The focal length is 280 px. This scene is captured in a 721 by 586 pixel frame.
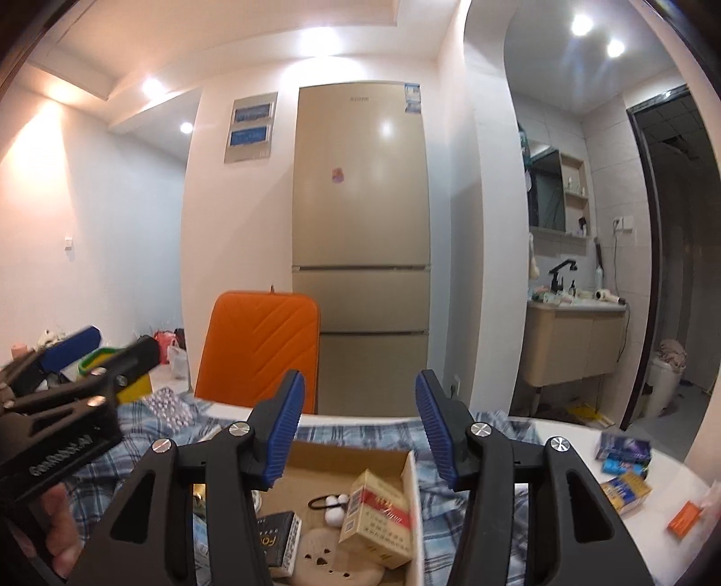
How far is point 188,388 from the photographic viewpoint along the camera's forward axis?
1851 mm

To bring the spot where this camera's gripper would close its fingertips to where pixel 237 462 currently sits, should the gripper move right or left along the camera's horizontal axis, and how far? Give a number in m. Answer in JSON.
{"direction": "left", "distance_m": 0.035}

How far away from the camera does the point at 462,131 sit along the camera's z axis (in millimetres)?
1168

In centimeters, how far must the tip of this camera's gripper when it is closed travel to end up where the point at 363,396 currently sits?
101.3

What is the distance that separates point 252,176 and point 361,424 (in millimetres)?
1577

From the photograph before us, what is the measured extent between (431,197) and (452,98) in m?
0.641

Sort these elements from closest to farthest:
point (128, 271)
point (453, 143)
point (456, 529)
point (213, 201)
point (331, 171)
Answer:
1. point (456, 529)
2. point (331, 171)
3. point (453, 143)
4. point (213, 201)
5. point (128, 271)

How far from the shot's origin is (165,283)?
2746 mm

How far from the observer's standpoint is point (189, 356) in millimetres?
1634

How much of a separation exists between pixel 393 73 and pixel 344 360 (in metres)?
1.804

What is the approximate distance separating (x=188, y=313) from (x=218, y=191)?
0.820 m

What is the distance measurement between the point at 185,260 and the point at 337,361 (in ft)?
4.168

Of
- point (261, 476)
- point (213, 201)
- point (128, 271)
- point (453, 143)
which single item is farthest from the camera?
point (128, 271)

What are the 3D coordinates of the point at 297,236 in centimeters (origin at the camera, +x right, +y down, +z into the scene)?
(-23.9, -25.6, 100.7)

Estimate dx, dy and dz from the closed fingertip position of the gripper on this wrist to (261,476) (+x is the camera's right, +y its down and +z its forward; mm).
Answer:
(-29, 11, -66)

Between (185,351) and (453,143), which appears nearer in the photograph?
(453,143)

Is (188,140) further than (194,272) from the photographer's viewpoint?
Yes

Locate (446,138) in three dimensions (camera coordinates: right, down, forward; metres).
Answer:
(0.531, -1.021, 1.424)

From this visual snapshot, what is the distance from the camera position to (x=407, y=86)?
0.909 metres

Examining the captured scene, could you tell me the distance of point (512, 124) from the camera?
0.982 metres

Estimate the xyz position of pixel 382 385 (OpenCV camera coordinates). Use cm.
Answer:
(9.0, 32.6, 107.8)

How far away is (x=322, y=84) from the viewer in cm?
90.8

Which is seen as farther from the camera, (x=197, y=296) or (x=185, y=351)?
(x=185, y=351)

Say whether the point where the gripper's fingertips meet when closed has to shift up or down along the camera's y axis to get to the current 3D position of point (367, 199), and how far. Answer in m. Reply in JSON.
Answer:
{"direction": "up", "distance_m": 0.430}

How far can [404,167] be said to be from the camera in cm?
96.7

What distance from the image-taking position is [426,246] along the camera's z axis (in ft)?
3.305

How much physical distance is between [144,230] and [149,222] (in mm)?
120
